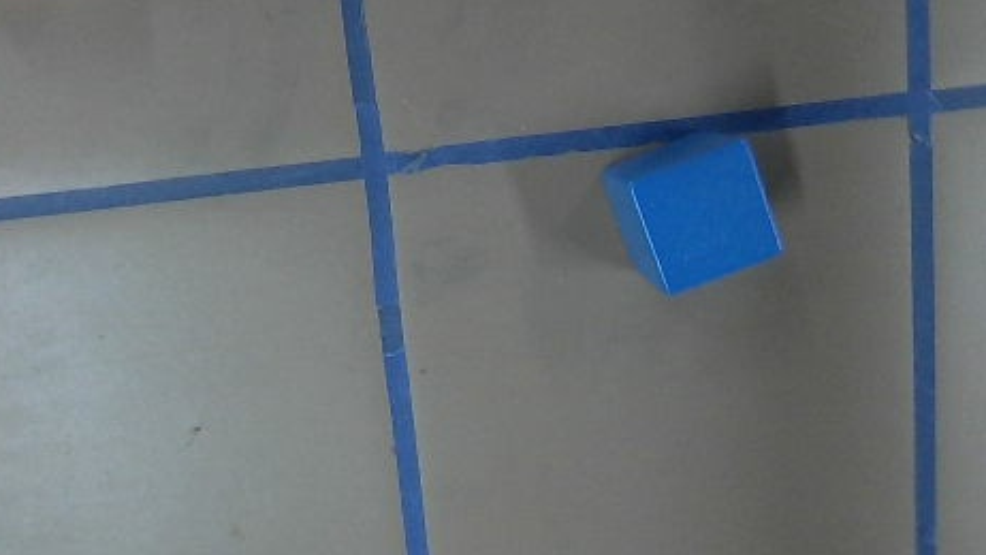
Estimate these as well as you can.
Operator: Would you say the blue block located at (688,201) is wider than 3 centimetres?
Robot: yes
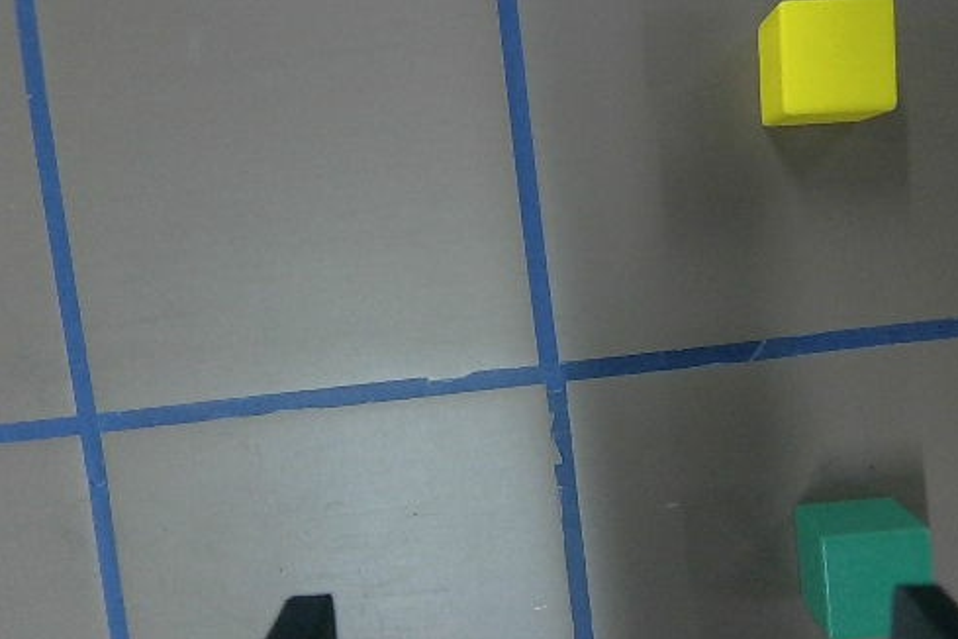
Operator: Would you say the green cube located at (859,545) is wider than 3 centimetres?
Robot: yes
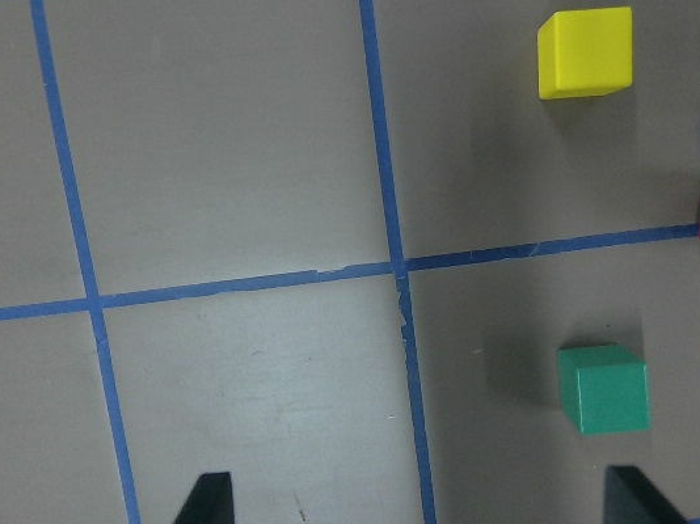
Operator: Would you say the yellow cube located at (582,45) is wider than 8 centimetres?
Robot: no
